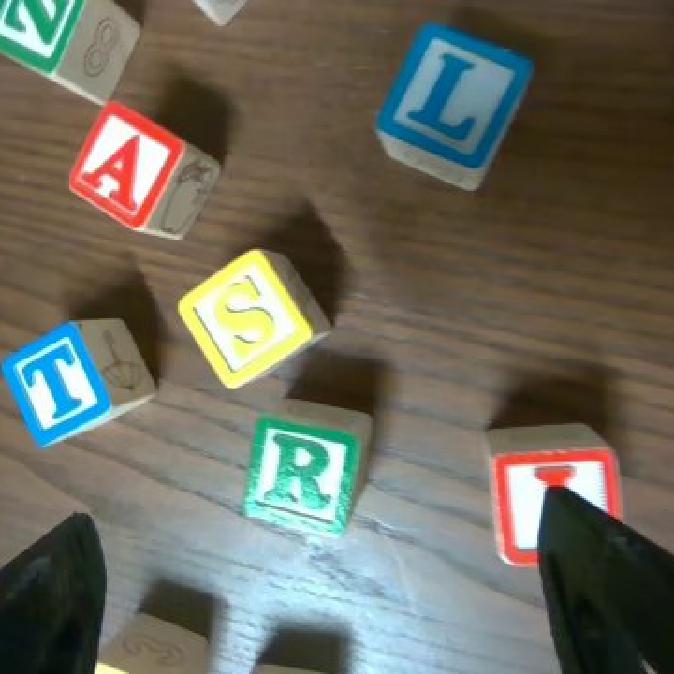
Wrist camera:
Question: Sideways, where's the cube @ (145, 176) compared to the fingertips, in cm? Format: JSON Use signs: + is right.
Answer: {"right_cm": -4.6}

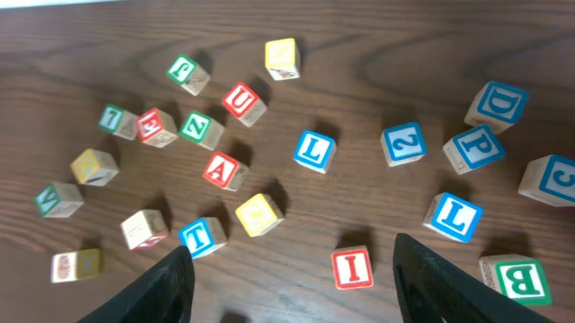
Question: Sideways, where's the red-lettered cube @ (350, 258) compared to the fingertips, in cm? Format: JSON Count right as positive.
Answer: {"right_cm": 5.4}

